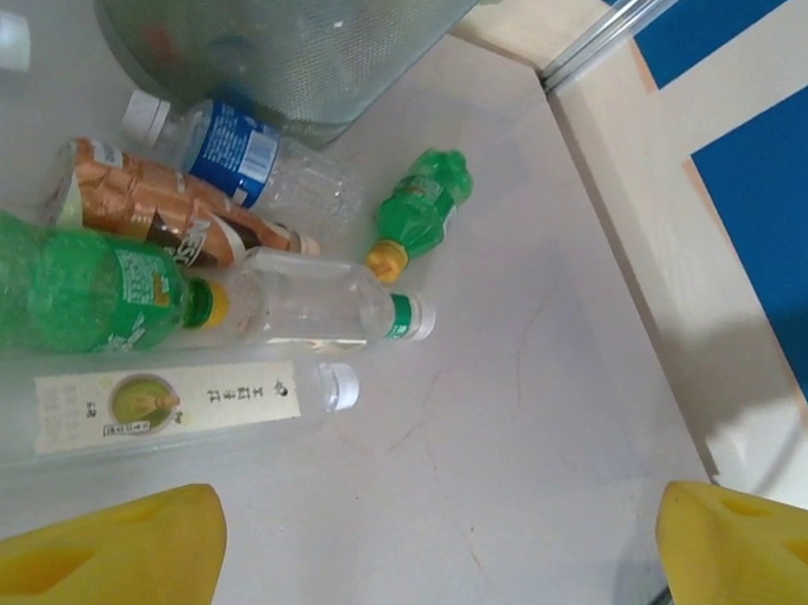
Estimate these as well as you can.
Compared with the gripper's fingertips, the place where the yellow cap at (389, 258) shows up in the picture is higher.
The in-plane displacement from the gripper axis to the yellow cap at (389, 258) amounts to 3.6 cm to the left and 7.4 cm down.
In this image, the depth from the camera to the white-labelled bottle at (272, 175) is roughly 36.0 cm.
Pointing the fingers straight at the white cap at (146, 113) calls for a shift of 17.8 cm to the left and 3.7 cm up.
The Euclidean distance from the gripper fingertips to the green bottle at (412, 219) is 36.3 cm.
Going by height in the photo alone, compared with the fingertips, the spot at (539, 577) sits lower.
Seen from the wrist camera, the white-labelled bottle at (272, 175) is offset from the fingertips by 10.9 cm to the left.
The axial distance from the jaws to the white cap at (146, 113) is 27.8 cm.
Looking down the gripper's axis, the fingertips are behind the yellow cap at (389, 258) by 32.6 cm.
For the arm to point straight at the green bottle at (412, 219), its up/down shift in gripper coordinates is 5.3 cm down.
